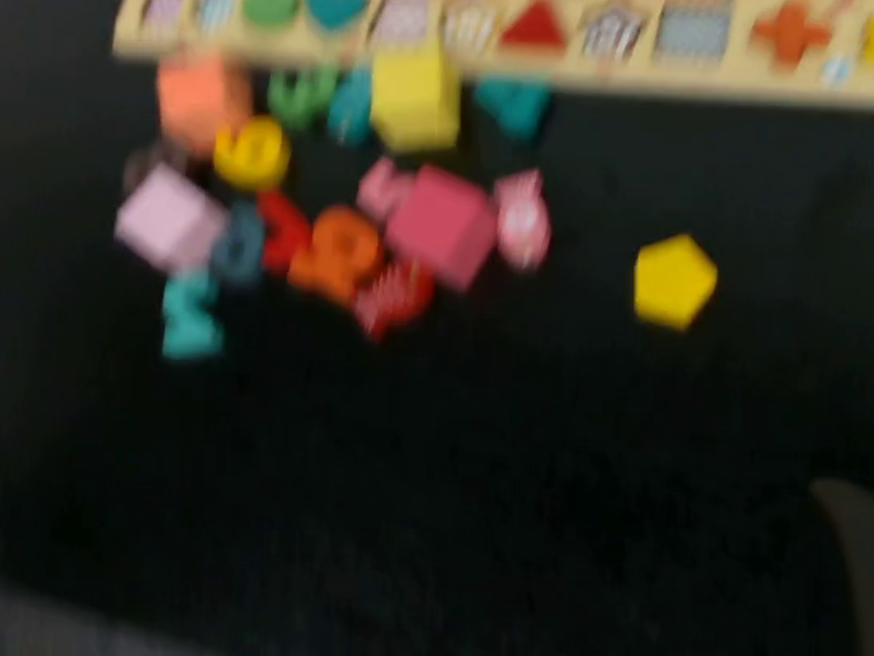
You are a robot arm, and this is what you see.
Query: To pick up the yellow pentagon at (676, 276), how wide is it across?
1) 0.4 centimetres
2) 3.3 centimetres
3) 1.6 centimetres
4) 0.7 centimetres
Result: 2)
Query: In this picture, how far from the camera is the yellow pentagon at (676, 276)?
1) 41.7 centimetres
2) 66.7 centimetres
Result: 1)
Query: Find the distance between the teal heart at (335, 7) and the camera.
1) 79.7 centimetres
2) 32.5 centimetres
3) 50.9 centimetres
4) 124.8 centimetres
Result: 3)
